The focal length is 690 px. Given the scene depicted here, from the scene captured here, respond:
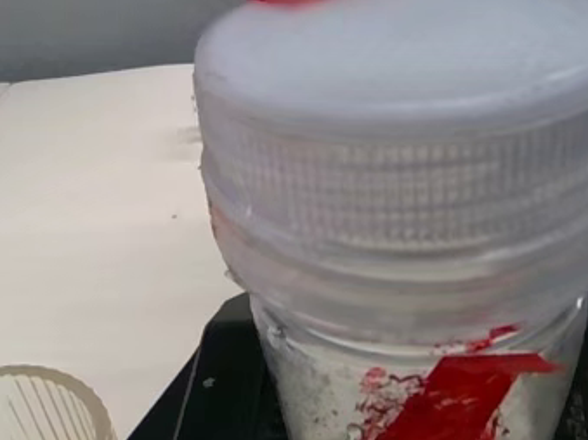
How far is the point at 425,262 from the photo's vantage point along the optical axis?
0.172 ft

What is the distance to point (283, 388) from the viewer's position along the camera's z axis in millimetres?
66

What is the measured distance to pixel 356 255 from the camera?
0.053 m

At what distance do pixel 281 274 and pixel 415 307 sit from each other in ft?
0.037

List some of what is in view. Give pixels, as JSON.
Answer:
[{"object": "white cap", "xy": [417, 108]}]

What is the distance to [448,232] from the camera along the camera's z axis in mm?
52

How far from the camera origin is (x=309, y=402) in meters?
0.065

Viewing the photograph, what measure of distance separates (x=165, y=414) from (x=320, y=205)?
0.026 meters

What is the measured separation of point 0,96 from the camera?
603 millimetres

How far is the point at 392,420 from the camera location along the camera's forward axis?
0.199 ft

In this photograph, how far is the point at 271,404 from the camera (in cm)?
6.7

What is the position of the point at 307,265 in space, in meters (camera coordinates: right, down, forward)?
(0.001, 0.004, 0.055)

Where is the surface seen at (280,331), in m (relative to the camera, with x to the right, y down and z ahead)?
(-0.001, 0.010, 0.063)
